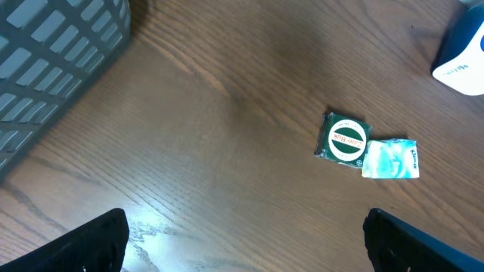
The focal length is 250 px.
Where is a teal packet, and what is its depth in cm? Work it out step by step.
Pixel: (390, 162)
Opposite edges: (364, 159), (417, 159)
Size in the image = 417 − 364 = 53 px
Actual size ≈ 7.6 cm
Distance = focal length × actual size ÷ size in the image = 250 × 7.6 ÷ 53 = 35.8 cm
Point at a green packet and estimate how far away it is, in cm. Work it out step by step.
Pixel: (343, 137)
Opposite edges: (319, 133), (365, 145)
Size in the image = √((365 − 319)² + (145 − 133)²) = 48 px
Actual size ≈ 6.3 cm
Distance = focal length × actual size ÷ size in the image = 250 × 6.3 ÷ 48 = 32.8 cm
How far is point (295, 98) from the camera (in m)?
0.355
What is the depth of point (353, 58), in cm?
37.3
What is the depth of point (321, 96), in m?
0.360
